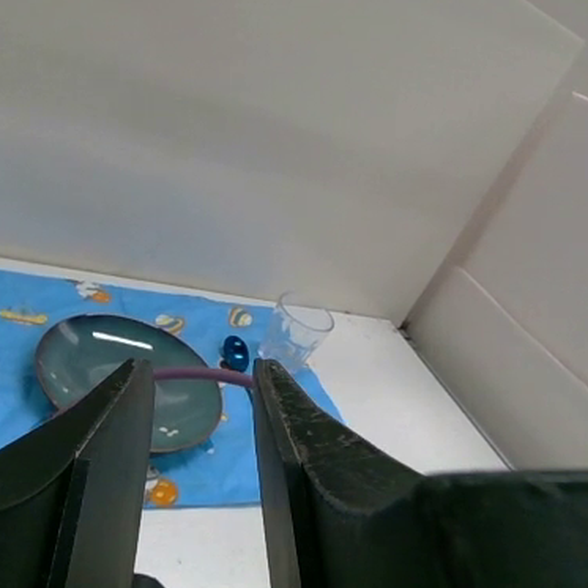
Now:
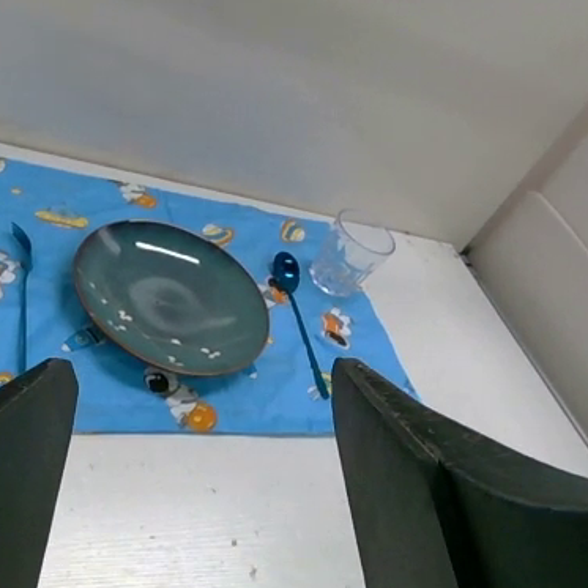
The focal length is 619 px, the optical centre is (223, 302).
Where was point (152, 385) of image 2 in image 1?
hidden
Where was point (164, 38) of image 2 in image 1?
[111, 151]
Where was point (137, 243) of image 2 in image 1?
[94, 333]
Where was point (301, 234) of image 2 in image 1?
[248, 319]
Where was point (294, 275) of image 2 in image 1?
[243, 356]
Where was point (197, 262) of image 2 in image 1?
[151, 348]
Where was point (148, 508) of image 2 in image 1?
hidden
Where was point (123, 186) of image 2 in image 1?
[79, 284]
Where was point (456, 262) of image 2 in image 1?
[395, 336]
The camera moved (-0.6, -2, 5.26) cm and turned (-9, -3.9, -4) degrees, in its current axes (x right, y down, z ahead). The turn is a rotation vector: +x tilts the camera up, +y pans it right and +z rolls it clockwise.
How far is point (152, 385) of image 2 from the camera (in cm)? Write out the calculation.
Match in image 1: hidden, so can't triangulate
Depth by eye ≈ 57.3 cm
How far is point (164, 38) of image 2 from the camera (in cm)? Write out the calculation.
Match in image 1: (111, 151)
Lens distortion: small
Corrected for the turn = (111, 151) rotated by (9, 3.9, 4) degrees = (164, 39)
Parallax in y = 39 − 38 = 1 px, too small to triangulate
Depth by eye ≈ 68.5 cm
